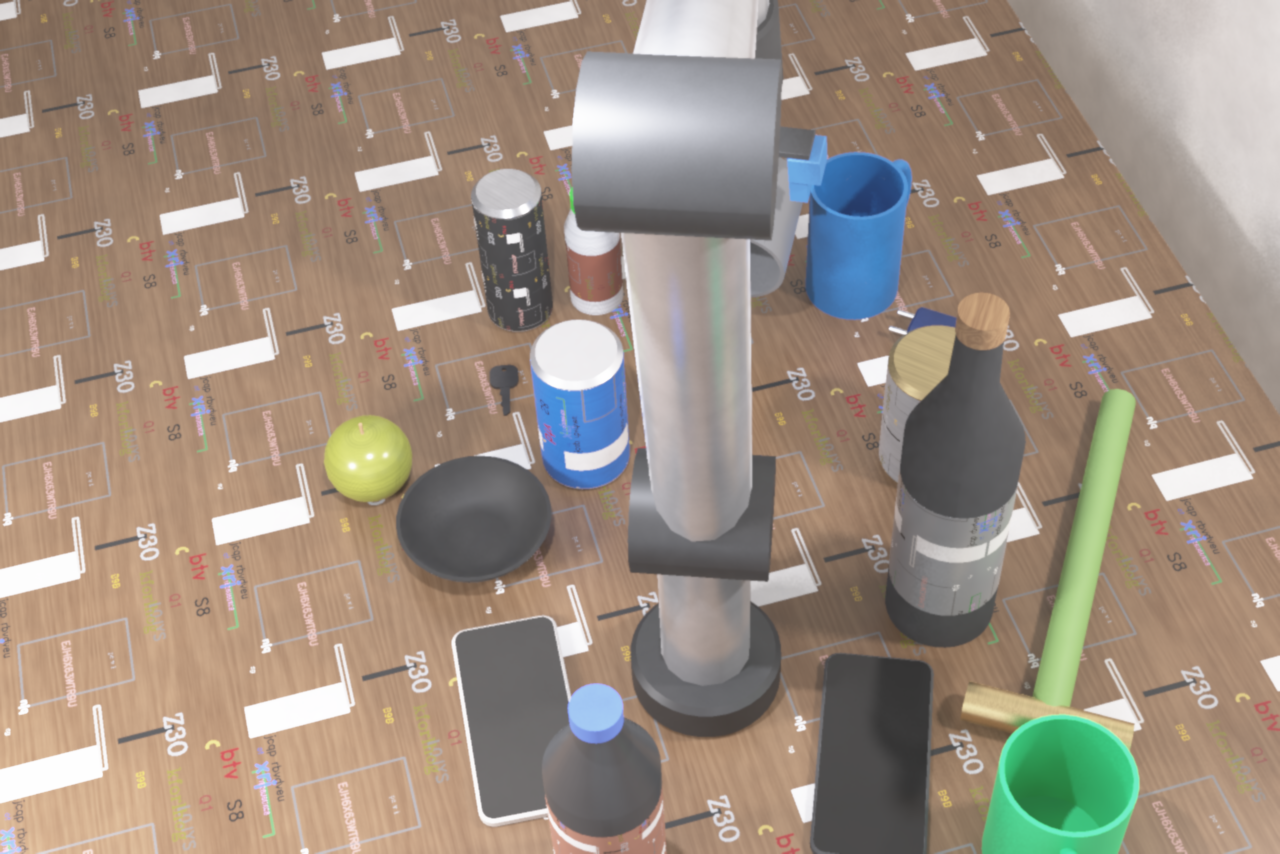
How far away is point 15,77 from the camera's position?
1.734 meters

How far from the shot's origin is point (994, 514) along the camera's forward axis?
1.196 meters

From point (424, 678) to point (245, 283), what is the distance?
0.422 metres

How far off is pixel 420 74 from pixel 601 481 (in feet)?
1.673

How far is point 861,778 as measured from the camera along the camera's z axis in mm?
1236

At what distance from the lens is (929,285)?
5.006 feet

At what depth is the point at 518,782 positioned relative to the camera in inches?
48.96

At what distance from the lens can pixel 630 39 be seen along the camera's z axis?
1.736 metres

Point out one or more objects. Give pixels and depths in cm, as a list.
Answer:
- can (581, 403): 132.5 cm

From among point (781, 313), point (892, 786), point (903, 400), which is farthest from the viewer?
point (781, 313)

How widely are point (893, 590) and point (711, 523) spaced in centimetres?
24.4

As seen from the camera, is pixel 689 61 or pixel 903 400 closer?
pixel 689 61

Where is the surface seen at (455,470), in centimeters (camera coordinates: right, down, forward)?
(-13.6, 3.2, 139.1)

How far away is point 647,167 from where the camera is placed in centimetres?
79.0

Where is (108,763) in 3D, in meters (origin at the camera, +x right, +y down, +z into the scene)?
(-0.359, 0.227, 1.273)

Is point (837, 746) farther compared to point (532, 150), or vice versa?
point (532, 150)

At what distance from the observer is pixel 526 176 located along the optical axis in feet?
4.689

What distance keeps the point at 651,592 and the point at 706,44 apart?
22.29 inches
